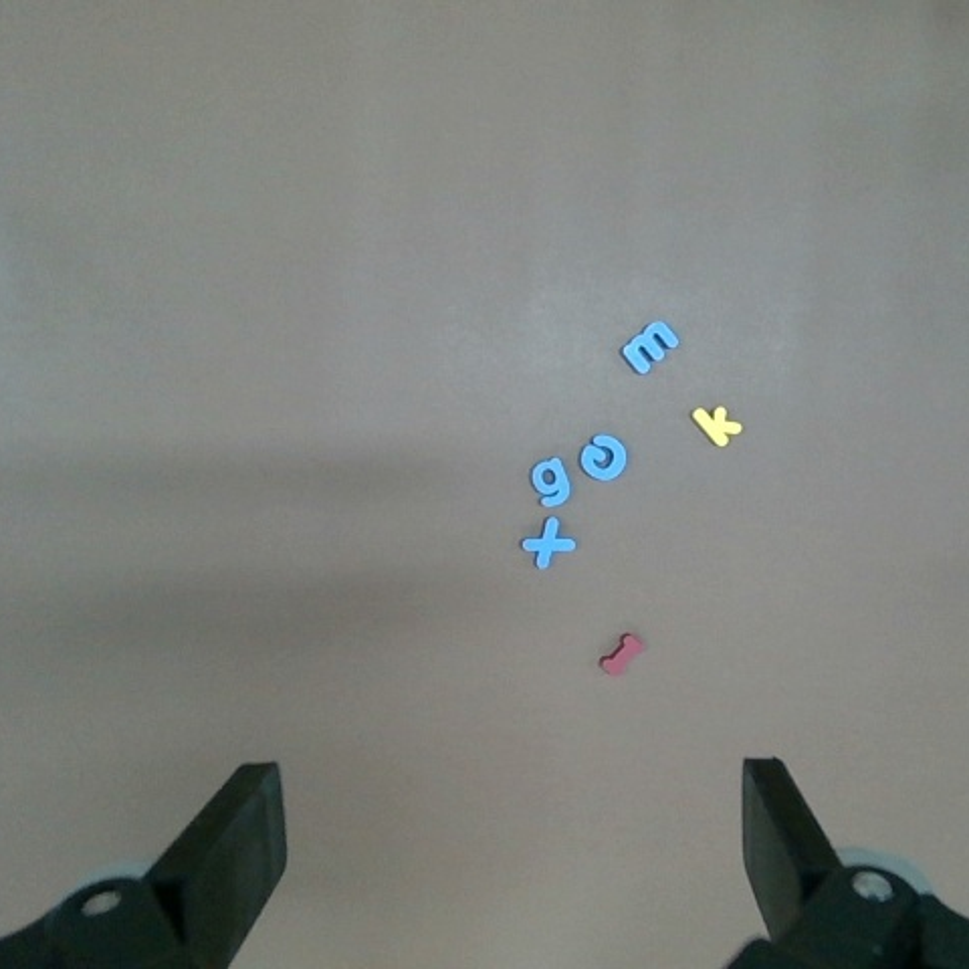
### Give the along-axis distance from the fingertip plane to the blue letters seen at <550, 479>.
~40.1 centimetres

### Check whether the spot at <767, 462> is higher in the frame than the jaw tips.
yep

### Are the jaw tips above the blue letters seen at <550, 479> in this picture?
nope

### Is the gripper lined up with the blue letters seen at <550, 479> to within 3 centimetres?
yep

